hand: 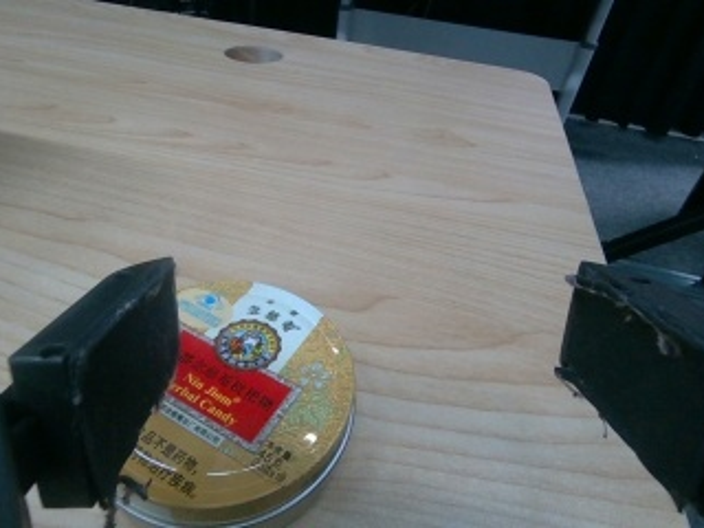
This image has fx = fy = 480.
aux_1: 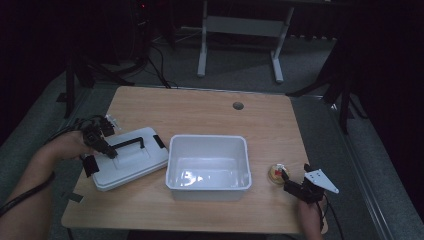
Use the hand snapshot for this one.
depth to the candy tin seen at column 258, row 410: 116 millimetres.
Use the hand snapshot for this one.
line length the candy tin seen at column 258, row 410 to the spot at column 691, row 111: 1951 millimetres.
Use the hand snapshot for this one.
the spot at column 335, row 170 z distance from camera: 261 millimetres.
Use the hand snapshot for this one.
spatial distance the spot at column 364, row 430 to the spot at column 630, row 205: 1436 millimetres.
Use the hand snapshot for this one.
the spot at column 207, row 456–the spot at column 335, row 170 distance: 183 millimetres.
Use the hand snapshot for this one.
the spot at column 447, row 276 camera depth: 203 millimetres.
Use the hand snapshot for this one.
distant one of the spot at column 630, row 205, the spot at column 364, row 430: The spot at column 630, row 205.
